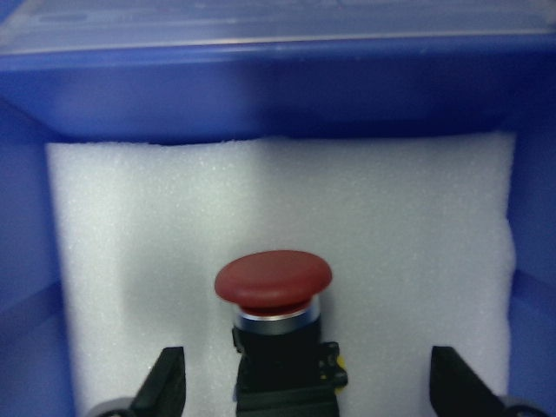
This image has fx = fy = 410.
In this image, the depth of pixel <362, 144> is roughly 150 mm.
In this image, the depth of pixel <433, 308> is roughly 159 mm.
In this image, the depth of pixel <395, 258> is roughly 155 mm.
